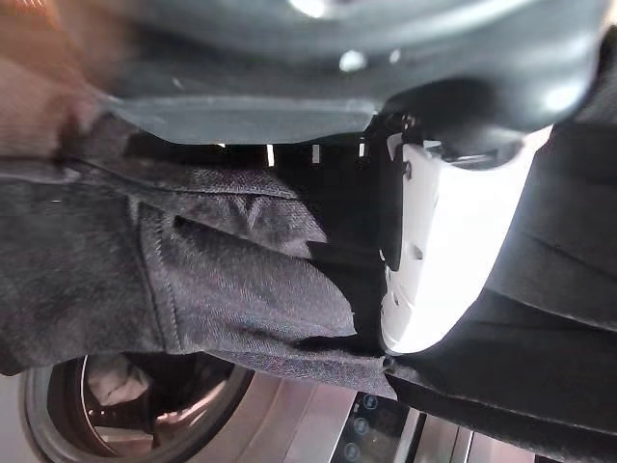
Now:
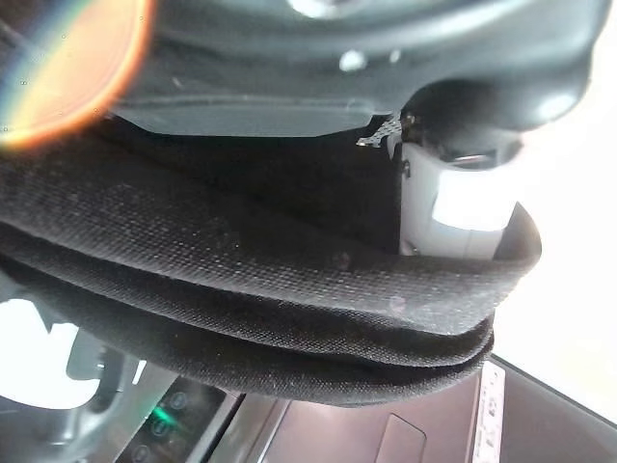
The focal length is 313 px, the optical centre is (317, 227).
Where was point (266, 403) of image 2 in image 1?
hidden
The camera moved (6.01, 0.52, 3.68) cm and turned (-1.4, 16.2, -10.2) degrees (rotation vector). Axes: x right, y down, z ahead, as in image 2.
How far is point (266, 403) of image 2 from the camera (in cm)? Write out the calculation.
Same point in image 1: hidden, so can't triangulate
Depth by eye ≈ 27.9 cm
